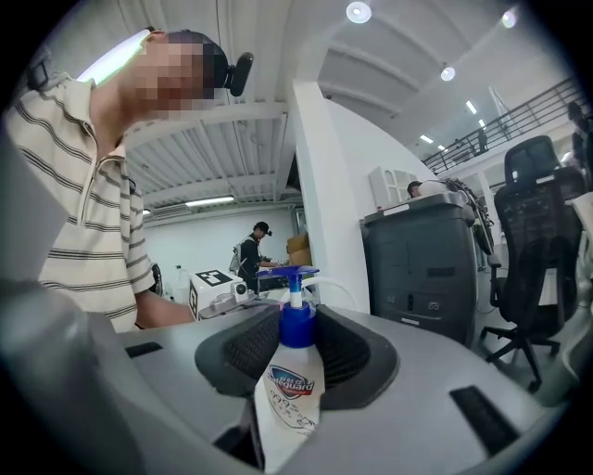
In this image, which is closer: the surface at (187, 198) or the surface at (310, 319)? Pretty sure it's the surface at (310, 319).
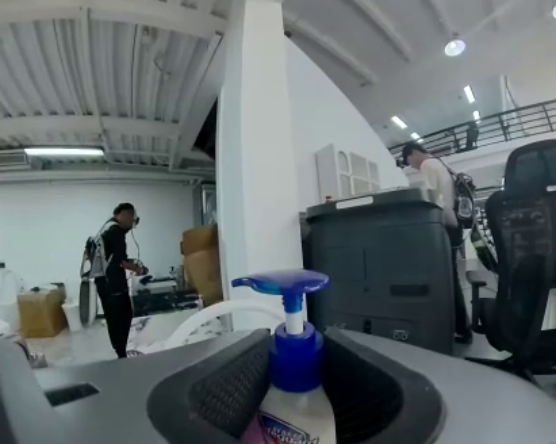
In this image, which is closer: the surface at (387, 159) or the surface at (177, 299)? Pretty sure it's the surface at (177, 299).
